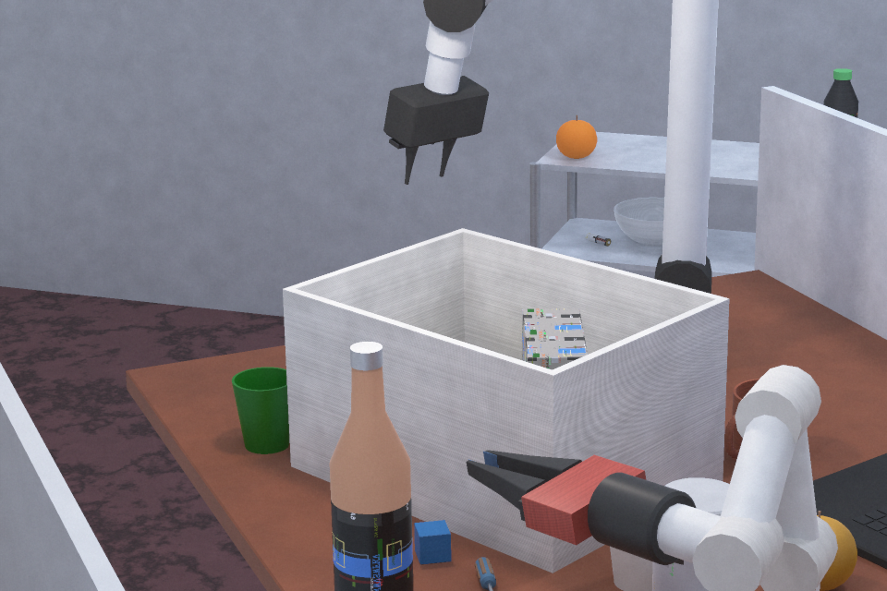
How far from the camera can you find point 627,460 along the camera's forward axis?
2.021 metres

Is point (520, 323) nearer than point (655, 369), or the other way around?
point (655, 369)

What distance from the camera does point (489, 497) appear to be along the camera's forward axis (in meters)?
2.003

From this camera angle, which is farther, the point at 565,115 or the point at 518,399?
the point at 565,115

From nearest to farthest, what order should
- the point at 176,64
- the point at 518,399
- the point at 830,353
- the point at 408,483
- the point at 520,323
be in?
the point at 408,483
the point at 518,399
the point at 520,323
the point at 830,353
the point at 176,64

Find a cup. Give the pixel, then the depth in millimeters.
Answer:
(262, 409), 2232 millimeters

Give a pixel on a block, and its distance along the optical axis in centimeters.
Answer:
[432,542], 198.1 centimeters

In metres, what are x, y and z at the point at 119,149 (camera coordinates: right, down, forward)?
(-0.857, -0.387, 5.037)

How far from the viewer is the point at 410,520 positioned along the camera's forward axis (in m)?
1.797

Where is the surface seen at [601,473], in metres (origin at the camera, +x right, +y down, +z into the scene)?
(0.140, 0.158, 1.695)

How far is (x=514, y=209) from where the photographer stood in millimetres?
4718

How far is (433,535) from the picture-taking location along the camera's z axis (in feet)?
6.494

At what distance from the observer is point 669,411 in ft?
6.754

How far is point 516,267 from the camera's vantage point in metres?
2.297

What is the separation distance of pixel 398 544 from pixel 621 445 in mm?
328

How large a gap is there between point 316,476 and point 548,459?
51.6cm

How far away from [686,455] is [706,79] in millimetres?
502

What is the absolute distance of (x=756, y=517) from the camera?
5.093ft

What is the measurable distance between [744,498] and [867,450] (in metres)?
0.725
